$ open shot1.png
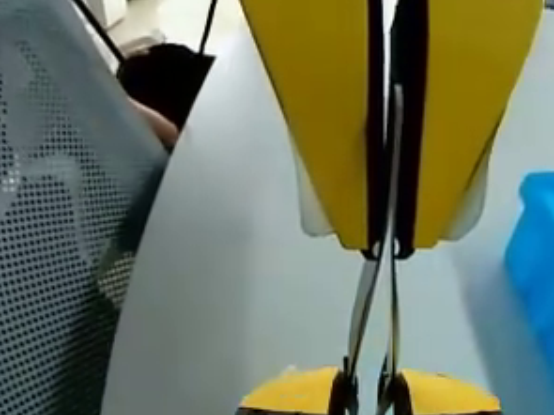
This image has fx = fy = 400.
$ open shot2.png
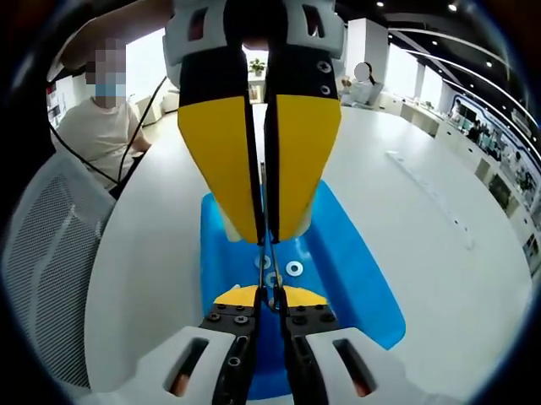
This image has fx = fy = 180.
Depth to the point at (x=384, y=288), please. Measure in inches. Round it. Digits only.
4
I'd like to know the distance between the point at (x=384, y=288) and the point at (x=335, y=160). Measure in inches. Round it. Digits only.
10
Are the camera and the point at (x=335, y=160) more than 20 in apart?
no
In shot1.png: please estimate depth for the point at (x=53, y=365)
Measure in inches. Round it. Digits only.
6
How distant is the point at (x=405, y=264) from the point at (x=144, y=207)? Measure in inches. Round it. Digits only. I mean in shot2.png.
14
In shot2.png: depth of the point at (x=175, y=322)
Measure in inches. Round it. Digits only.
5
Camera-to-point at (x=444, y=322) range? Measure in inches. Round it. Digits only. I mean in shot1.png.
7
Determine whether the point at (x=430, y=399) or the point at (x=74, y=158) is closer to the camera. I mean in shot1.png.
point at (x=430, y=399)
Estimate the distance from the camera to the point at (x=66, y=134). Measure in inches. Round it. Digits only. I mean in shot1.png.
8
